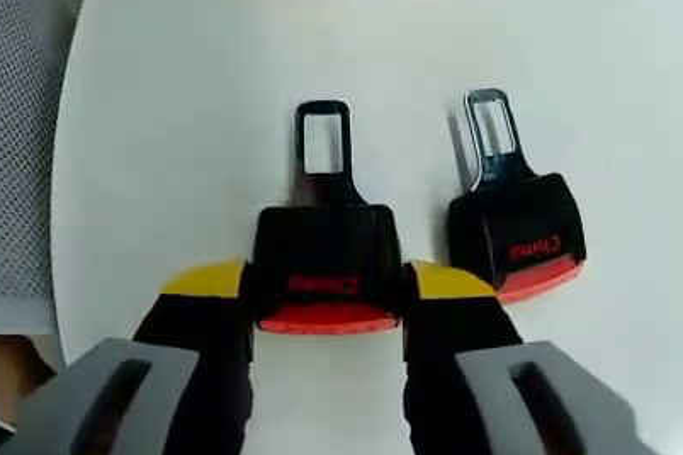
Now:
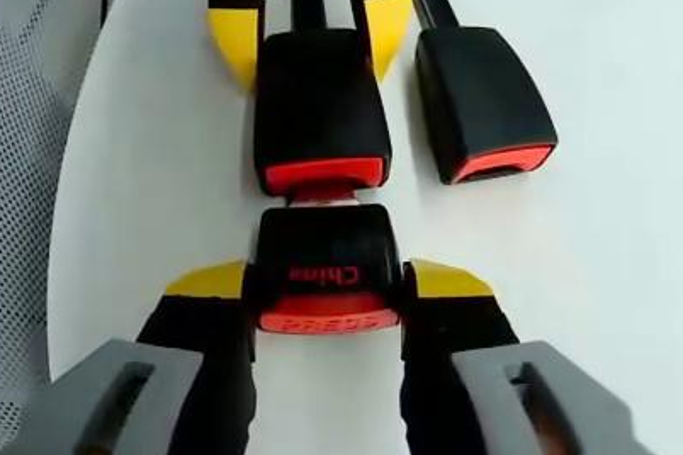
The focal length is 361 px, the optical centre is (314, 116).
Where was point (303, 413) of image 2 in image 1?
[268, 106]
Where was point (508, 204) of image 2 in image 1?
out of view
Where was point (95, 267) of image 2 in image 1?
[110, 31]
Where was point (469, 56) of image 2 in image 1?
out of view
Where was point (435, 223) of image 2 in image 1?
out of view
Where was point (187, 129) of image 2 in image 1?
out of view
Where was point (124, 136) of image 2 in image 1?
out of view
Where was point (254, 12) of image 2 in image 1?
out of view
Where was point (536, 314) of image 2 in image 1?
[469, 43]
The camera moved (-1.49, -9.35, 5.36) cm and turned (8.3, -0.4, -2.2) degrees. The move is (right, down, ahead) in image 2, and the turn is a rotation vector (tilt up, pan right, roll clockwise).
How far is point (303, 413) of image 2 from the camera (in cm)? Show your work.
Match in image 1: (268, 106)
Lens distortion: too large to triangulate
Depth ≈ 10.0 cm
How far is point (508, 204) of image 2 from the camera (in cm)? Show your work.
Match in image 1: out of view, so can't triangulate
Depth ≈ 14.1 cm
